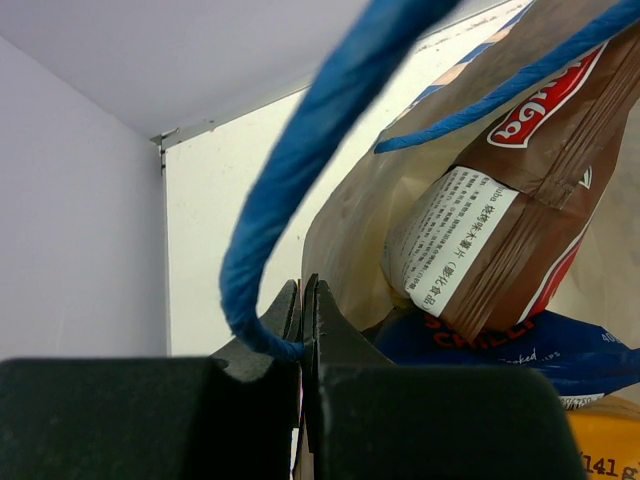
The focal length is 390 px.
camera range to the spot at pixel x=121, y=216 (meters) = 0.54
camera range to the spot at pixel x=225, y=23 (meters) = 0.48
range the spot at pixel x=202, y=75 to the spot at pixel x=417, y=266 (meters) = 0.49
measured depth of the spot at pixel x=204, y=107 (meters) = 0.60
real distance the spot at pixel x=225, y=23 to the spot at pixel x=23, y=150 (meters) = 0.28
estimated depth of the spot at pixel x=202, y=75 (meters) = 0.54
